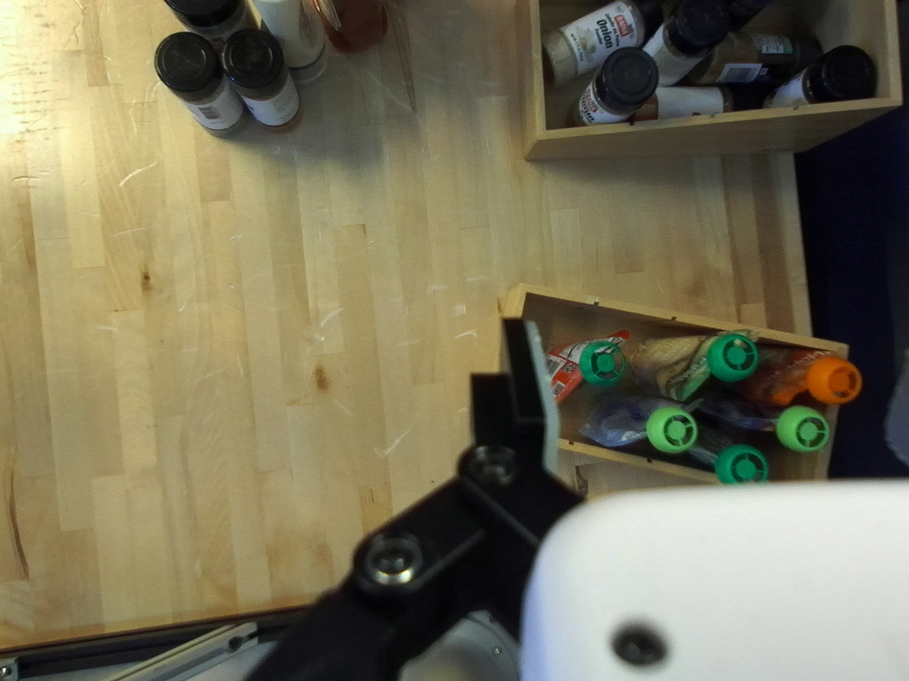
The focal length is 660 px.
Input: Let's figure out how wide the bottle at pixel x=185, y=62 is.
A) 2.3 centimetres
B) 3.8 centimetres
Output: B
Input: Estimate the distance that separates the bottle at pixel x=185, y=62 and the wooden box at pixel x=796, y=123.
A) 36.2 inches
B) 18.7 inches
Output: B
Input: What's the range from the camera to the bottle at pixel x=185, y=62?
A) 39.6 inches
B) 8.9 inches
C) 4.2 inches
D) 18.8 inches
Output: D
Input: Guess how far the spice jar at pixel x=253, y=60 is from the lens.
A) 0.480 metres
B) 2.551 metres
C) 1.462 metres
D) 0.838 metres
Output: A
